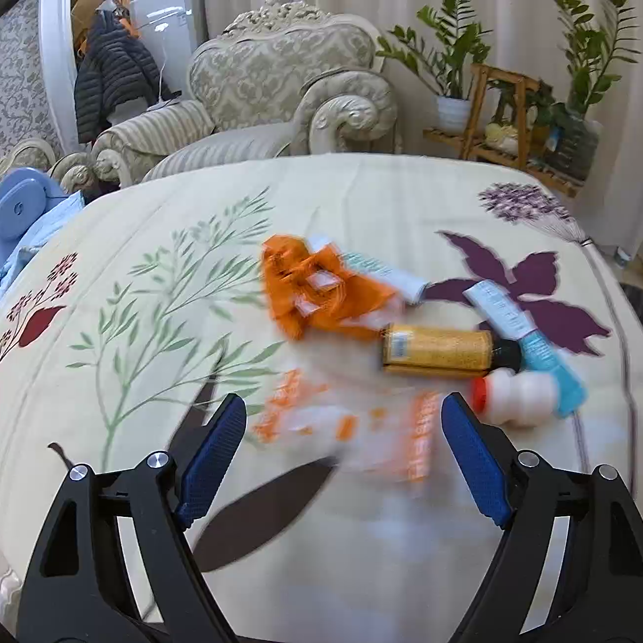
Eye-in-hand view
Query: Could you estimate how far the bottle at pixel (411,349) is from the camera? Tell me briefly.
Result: I'd estimate 13.4 centimetres.
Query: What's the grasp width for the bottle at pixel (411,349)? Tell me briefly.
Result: Maybe 2.2 centimetres.
